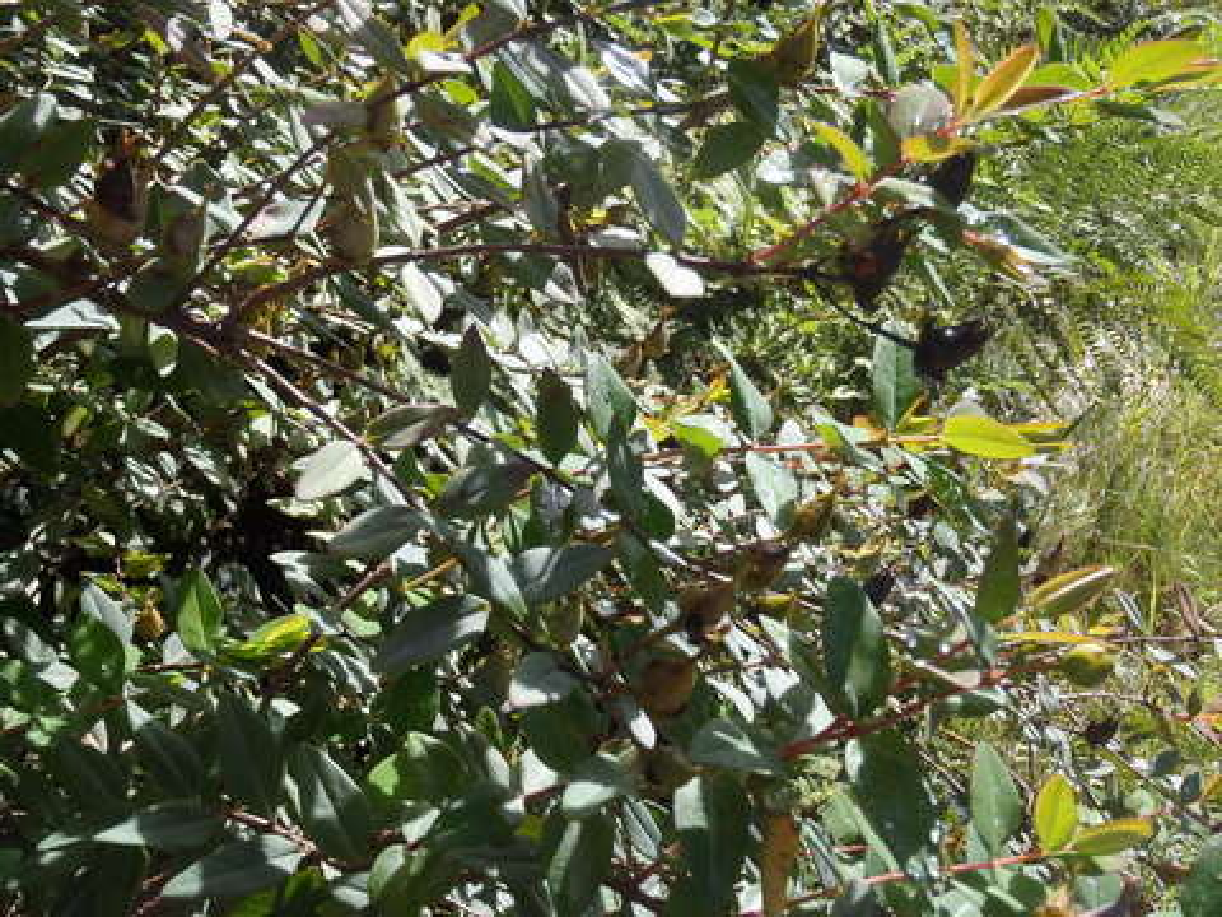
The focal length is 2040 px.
<question>Please report the distance between the lens and the elongated leaf at (238,869). Tell me briefly.</question>
<answer>The depth is 49.8 cm.</answer>
<question>Along the viewing direction, how far away is the dark brown pod at (874,263)? Tell me briefly.</question>
<answer>That's 51.4 cm.</answer>
<question>How much distance separates the camera from the point at (897,424)? Tell me briefly.</question>
<answer>Roughly 55.1 cm from the viewpoint.</answer>
<question>How much farther away does the seed pod at (120,194) sit than the green leaf at (894,793)? Tell me briefly.</question>
<answer>Estimated 7.4 cm.</answer>
<question>How far is the elongated leaf at (238,869) located from the yellow-green new leaf at (1154,62)? Tell me briefly.</question>
<answer>Approximately 29.7 cm.</answer>
<question>need distance the seed pod at (120,194) to the glossy leaf at (986,439)
Tell me briefly.</question>
<answer>It comes to 23.5 cm.</answer>
<question>Distance between the green leaf at (894,793) and the dark brown pod at (874,263) please
Tell me briefly.</question>
<answer>Best guess: 13.4 cm.</answer>
<question>Compute the depth of the yellow-green new leaf at (1154,62) in camera coordinates. Tell me briefly.</question>
<answer>About 49.6 cm from the camera.</answer>
